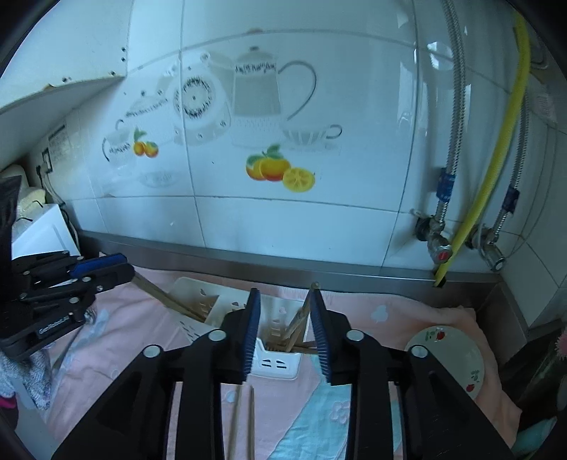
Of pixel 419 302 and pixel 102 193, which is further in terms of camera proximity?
pixel 102 193

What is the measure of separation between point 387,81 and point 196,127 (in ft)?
0.890

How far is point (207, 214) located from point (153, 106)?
0.216 metres

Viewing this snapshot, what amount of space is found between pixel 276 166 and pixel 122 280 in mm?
237

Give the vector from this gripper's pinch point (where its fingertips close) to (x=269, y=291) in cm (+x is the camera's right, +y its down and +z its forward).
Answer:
(-2.5, 5.5, 25.6)

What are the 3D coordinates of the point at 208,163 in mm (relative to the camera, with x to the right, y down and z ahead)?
(-114, -118, 305)

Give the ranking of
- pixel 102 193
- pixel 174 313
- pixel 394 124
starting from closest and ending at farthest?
pixel 394 124 < pixel 174 313 < pixel 102 193

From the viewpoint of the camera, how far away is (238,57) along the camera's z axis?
0.207 m

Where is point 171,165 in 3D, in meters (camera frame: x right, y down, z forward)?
(-0.186, -0.127, 0.314)

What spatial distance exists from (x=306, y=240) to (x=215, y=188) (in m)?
0.169

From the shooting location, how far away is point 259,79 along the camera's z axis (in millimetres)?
224

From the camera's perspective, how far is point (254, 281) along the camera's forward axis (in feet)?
1.286

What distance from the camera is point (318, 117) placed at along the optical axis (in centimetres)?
24.2

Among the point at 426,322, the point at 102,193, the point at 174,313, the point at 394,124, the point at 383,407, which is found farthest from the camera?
the point at 102,193

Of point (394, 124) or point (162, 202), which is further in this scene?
point (162, 202)

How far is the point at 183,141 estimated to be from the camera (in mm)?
287

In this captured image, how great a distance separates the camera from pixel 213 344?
73 millimetres

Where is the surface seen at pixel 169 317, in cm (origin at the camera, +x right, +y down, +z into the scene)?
(-23.6, 16.1, 39.0)

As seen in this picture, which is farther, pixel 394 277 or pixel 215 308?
pixel 394 277

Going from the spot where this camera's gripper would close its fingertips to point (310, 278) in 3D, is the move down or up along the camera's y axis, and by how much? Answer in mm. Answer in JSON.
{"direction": "down", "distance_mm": 28}

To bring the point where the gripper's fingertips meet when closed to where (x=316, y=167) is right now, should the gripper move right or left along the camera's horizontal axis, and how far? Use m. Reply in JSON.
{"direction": "right", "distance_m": 0.045}

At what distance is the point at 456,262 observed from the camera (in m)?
0.313

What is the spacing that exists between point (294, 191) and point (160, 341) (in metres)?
0.368

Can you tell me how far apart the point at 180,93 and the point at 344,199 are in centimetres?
29.5

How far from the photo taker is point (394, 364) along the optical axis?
6.5 centimetres

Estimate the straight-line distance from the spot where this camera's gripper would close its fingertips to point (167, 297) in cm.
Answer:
19.5

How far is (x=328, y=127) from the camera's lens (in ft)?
0.816
